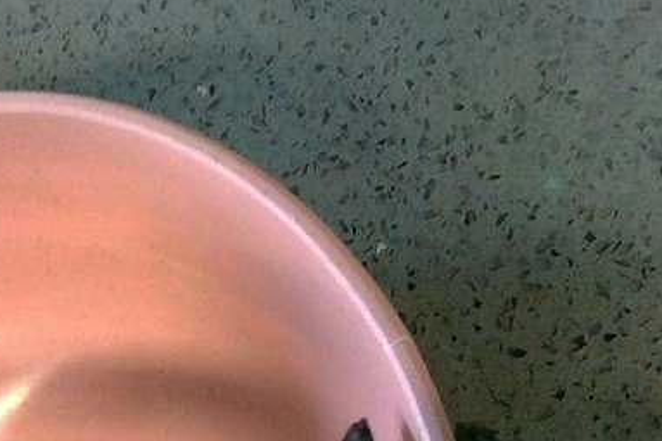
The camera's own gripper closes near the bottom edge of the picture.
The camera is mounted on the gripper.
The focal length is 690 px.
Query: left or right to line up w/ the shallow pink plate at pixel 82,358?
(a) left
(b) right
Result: a
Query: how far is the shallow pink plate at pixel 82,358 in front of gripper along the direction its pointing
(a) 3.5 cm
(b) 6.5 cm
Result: a
